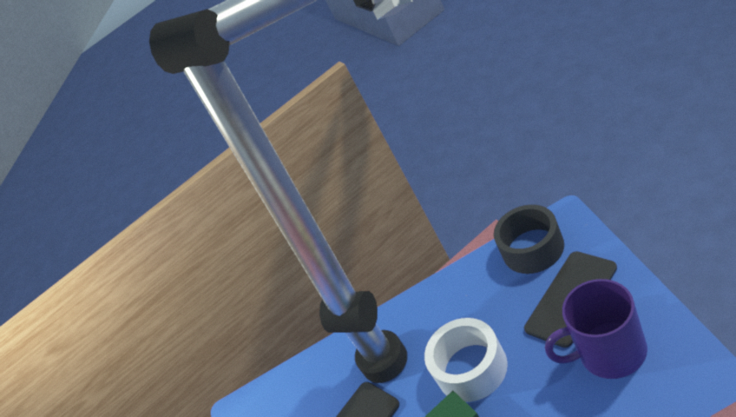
From the phone near x=559, y=289 to the surface at x=652, y=261 it is 106.3 cm.
In camera coordinates, the phone near x=559, y=289 has a depth of 103.5 cm.
The picture puts the surface at x=467, y=124 at a depth of 270.2 cm.
